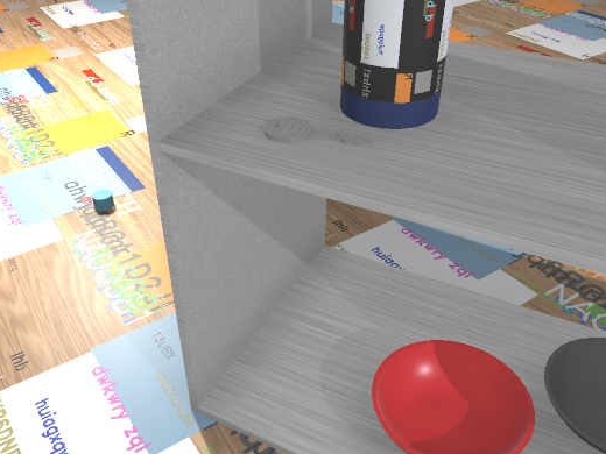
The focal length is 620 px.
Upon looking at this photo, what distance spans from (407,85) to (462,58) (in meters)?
0.117

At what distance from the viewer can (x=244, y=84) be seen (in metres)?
0.376

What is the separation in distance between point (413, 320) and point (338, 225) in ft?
0.504

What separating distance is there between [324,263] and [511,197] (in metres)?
0.313

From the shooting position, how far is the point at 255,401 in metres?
0.449

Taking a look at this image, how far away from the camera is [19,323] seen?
20.46 inches

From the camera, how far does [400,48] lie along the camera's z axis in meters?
0.303

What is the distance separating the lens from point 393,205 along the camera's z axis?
0.271 meters

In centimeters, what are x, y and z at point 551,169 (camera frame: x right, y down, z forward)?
(11.8, -2.7, 29.5)

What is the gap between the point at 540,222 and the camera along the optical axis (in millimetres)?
260

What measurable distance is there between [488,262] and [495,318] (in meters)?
0.082

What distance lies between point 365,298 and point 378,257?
0.067 metres

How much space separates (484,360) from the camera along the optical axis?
0.447m

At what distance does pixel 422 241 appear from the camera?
61.4 centimetres

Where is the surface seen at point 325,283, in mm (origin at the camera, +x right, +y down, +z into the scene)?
(20, 51, 554)

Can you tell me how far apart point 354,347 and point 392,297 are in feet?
0.226

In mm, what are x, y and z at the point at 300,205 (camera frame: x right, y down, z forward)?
(-2, -18, 514)

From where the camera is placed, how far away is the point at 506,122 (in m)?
0.335
